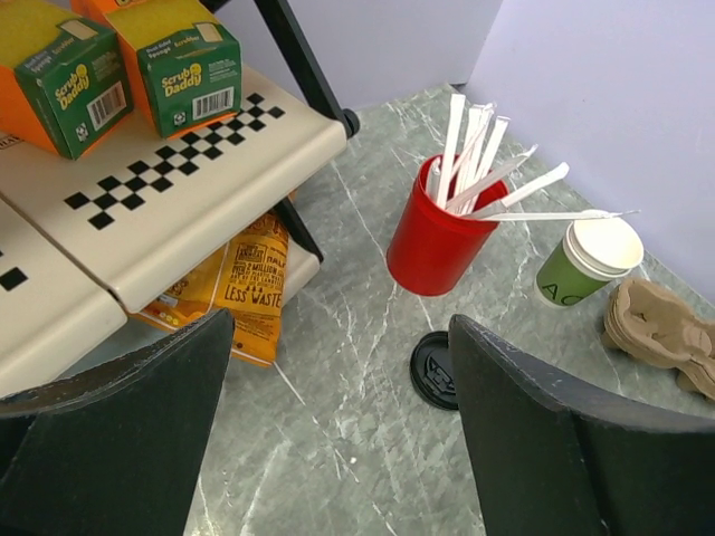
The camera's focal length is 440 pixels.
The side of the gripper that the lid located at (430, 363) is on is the right.
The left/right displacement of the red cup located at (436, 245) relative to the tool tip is 9.4 centimetres right.
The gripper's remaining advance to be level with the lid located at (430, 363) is 15.9 centimetres.
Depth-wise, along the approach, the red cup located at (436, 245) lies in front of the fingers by 26.1 centimetres.
